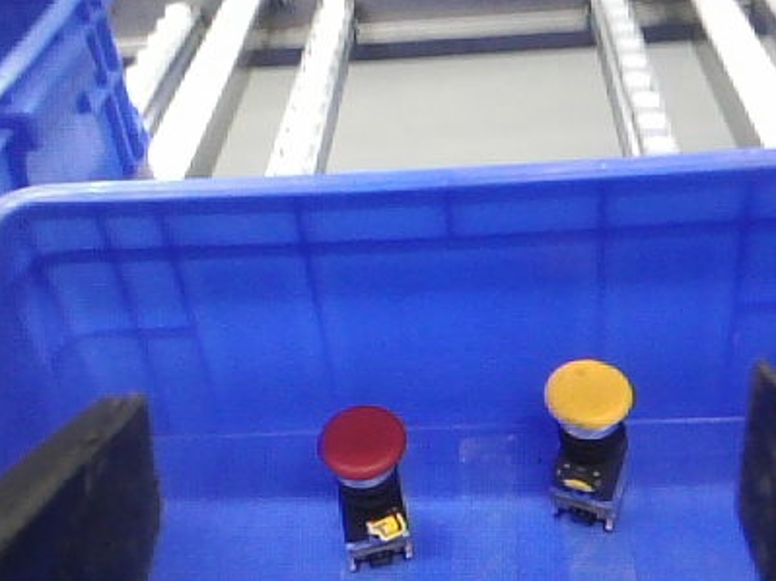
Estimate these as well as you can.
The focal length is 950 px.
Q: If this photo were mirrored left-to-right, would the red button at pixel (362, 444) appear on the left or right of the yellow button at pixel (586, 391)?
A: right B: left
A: A
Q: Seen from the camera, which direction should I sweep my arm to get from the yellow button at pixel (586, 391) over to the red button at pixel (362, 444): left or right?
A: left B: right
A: A
